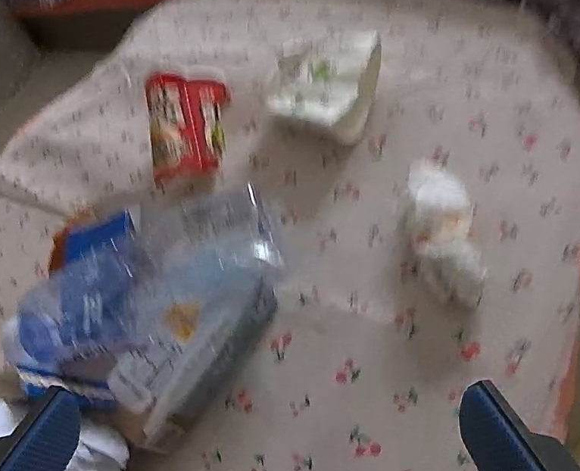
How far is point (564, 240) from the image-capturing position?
0.805ft

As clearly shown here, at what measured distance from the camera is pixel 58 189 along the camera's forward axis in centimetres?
42.3

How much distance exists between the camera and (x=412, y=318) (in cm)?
25.4

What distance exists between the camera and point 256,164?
0.35 meters

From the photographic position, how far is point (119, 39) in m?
1.03

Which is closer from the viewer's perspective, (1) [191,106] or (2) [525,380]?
(2) [525,380]

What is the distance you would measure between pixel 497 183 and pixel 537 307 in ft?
0.29

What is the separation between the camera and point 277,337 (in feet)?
0.90

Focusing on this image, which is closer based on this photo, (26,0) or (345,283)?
(345,283)

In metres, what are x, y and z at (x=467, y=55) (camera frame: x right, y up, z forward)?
(0.147, 0.149, 0.346)

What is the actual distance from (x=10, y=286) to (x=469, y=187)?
39.5 cm

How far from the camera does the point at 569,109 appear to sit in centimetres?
29.9

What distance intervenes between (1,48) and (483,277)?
1.52 meters

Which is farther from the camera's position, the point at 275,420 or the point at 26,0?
the point at 26,0

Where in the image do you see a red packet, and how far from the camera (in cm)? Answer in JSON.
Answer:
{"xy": [185, 126], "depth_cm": 33.6}

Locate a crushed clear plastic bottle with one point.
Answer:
(204, 244)

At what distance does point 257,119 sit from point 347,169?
3.92 inches

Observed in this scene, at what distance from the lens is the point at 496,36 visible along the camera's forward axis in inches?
13.84

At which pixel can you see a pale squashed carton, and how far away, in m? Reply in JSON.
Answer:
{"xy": [328, 81], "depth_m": 0.329}

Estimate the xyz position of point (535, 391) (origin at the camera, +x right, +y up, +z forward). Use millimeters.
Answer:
(128, -79, 208)
